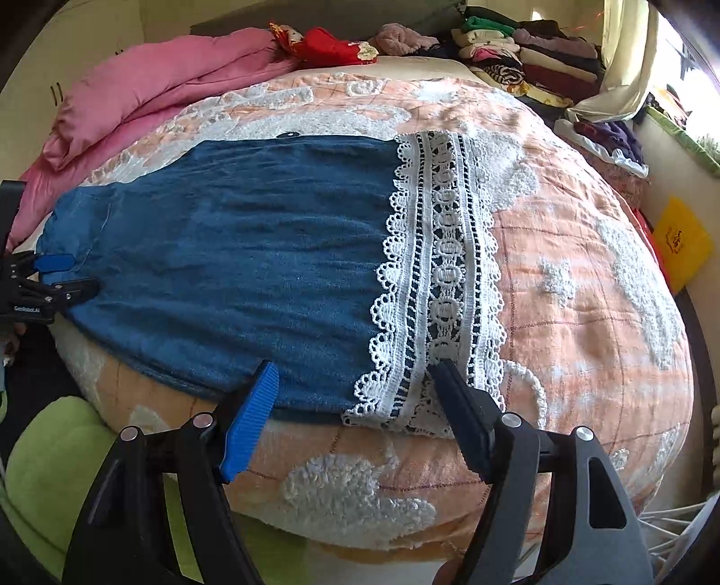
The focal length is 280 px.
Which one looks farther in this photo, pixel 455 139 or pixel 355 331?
pixel 455 139

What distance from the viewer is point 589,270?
0.142 meters

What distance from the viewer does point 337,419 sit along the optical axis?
11.2cm

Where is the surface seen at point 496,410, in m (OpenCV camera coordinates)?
(0.045, 0.037, 0.075)

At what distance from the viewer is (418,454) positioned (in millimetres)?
103

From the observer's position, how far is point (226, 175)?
0.675ft

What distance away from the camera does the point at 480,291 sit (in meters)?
0.130

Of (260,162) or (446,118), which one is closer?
(260,162)

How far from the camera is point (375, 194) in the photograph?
0.567 feet

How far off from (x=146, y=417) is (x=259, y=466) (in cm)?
9.3

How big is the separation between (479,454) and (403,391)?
1.98 inches

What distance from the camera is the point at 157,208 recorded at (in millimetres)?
196

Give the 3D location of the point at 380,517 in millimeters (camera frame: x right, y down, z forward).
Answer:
(11, 104, 98)

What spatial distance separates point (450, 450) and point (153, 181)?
34.7cm

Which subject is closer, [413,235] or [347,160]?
[413,235]

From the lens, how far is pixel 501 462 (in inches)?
2.26

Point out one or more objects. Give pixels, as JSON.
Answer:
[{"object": "white lace hem", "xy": [445, 279]}, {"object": "pink quilt", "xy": [149, 95]}, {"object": "green cushion", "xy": [50, 459]}]

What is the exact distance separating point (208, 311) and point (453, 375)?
12.5 cm
